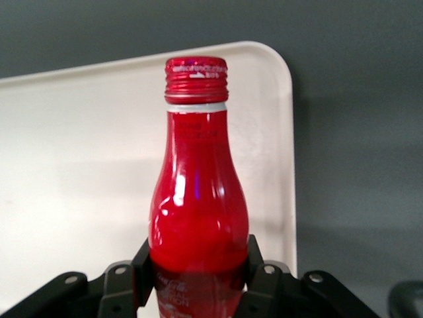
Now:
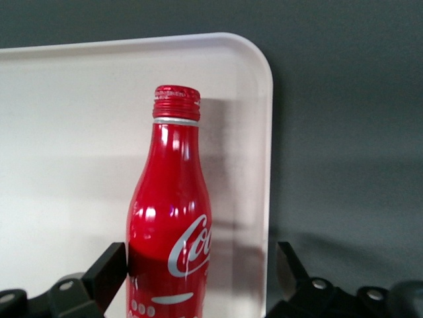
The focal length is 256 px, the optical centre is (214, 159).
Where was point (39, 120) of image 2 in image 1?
[92, 127]
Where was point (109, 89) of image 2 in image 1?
[149, 96]
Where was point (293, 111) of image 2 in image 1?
[310, 104]
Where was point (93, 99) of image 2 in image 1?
[136, 106]
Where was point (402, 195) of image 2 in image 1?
[413, 171]
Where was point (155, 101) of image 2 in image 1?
moved
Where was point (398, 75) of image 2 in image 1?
[403, 65]
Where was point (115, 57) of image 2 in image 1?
[153, 69]
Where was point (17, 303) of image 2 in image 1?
on the gripper
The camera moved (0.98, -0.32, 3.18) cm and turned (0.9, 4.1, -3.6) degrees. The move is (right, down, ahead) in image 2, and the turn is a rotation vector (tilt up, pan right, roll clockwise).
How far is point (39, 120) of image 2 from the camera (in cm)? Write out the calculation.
Same point in image 1: (92, 127)
Lens distortion: small
With the camera's turn undone = (92, 127) rotated by (-0.9, -4.1, 3.6) degrees = (71, 122)
Disparity in x = 71 - 39 = 32 px
Pixels from centre = 71 - 214 = -143 px
Depth = (focal length * move right - pixels from centre * move ahead) / disparity = (256 * 0.98 - (-143) * 3.18) / 32 = (250.88 - (-454.74)) / 32 = 705.62 / 32 = 22.1 cm
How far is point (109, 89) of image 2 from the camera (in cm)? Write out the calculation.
Same point in image 1: (149, 96)
Lens distortion: small
With the camera's turn undone = (149, 96) rotated by (-0.9, -4.1, 3.6) degrees = (133, 94)
Disparity in x = 133 - 109 = 24 px
Pixels from centre = 133 - 214 = -81 px
Depth = (focal length * move right - pixels from centre * move ahead) / disparity = (256 * 0.98 - (-81) * 3.18) / 24 = (250.88 - (-257.58)) / 24 = 508.46 / 24 = 21.2 cm
